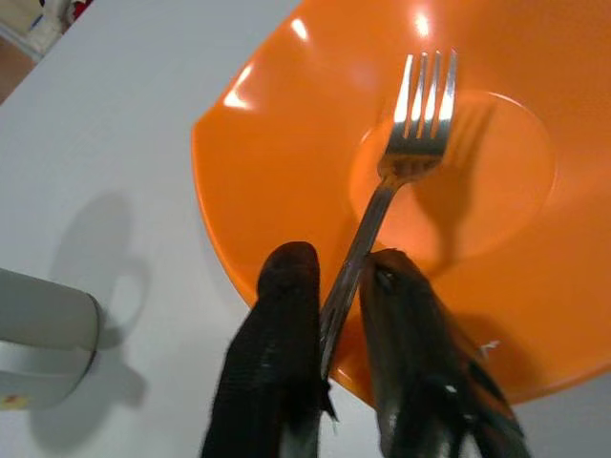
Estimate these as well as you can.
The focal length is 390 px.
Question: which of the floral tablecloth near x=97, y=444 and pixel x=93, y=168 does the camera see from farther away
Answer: I can't see the floral tablecloth here.

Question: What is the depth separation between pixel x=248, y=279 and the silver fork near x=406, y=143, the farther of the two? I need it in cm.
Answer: about 3.8cm

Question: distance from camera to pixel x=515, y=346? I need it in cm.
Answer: about 9.9cm

